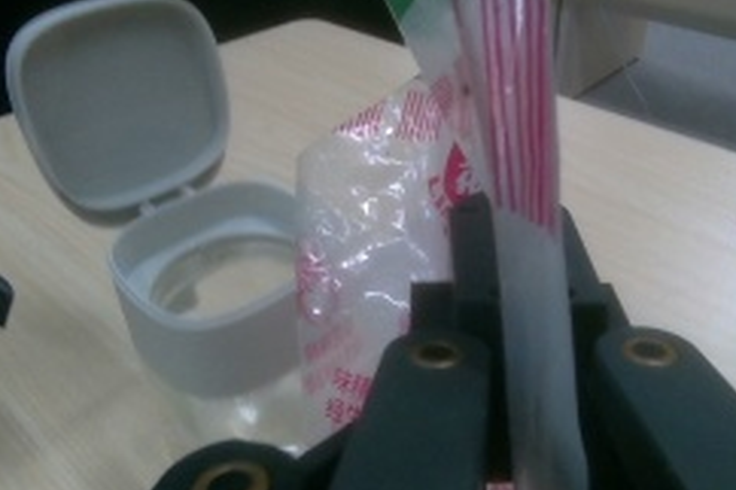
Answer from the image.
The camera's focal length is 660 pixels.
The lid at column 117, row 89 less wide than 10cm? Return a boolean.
True
